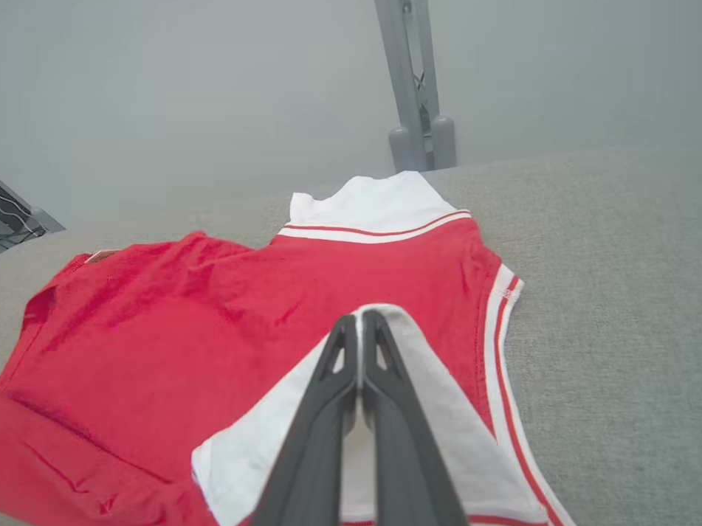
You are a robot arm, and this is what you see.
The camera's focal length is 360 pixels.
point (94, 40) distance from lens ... 600 mm.
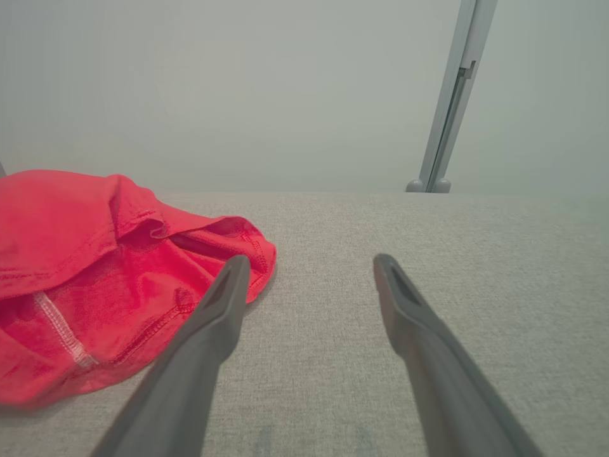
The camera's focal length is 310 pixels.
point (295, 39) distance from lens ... 584 mm.
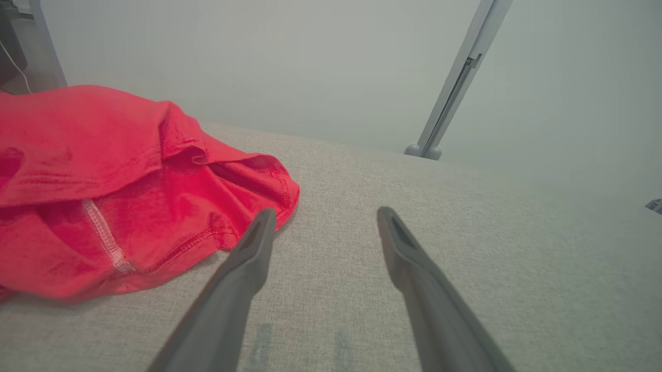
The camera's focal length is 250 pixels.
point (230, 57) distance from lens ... 575 mm.
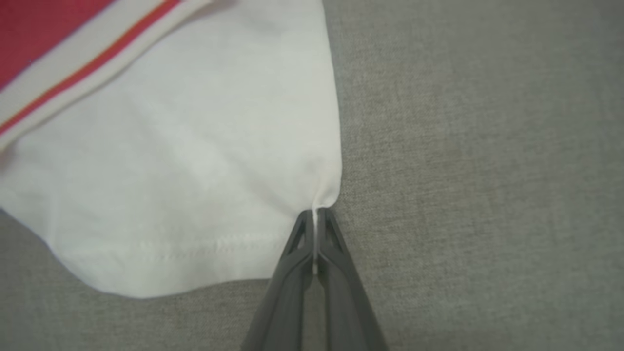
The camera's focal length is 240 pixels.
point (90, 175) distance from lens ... 101 mm.
